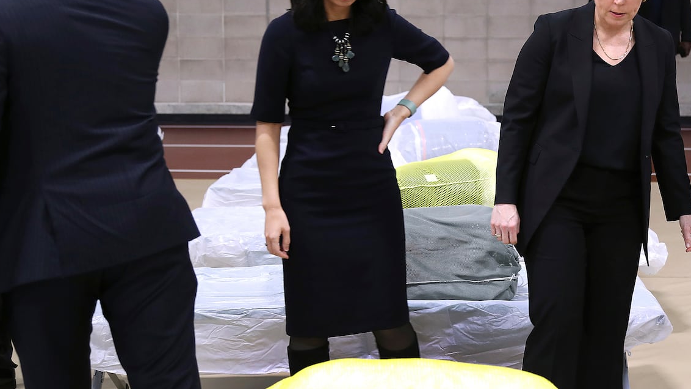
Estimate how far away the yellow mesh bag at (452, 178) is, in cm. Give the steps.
Opposite edges: (396, 178), (495, 175)
Physical size ≈ 39.1 cm
Apparent size = √((495 - 396)² + (178 - 175)²) = 99 px
Focal length ≈ 860 px
Distance = focal length × physical size / apparent size = 860 × 39.1 / 99 = 339.7 cm
